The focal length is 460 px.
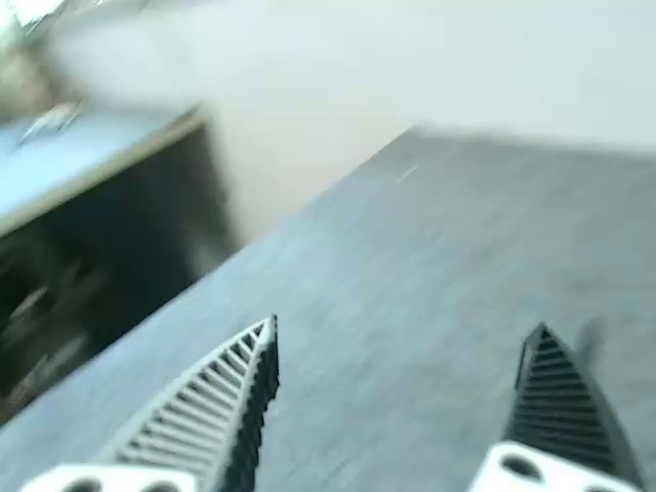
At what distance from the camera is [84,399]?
388 millimetres

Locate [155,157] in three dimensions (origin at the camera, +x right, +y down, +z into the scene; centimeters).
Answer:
(-46.7, -24.5, 126.7)

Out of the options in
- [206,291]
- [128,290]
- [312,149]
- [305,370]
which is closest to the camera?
[305,370]

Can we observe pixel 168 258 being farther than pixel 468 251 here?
Yes

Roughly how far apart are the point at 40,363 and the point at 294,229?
137.1 centimetres

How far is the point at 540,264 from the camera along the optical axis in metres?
0.37

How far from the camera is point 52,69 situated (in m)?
1.70

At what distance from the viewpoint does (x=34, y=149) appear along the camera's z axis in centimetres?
123.6

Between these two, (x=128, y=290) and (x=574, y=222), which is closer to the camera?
(x=574, y=222)

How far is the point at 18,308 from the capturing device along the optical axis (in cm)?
147.7

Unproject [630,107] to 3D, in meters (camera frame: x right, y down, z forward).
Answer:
(0.283, -0.130, 0.430)

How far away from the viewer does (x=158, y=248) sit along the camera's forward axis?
1.25 meters

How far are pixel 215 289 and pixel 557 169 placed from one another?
0.36 meters

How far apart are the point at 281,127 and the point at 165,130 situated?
0.32 m

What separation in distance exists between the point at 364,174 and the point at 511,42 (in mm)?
213

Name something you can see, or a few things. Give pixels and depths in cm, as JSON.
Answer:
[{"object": "dark shelf", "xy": [91, 268], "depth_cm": 152.4}]

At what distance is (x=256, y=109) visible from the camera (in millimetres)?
893

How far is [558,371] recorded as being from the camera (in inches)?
3.74
